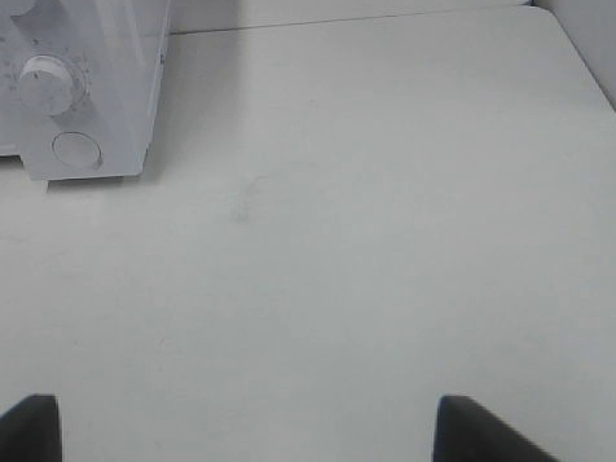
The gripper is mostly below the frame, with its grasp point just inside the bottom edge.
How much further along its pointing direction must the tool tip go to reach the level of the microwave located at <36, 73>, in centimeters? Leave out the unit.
35.3
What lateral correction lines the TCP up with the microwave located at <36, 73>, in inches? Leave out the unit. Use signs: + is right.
-5.3
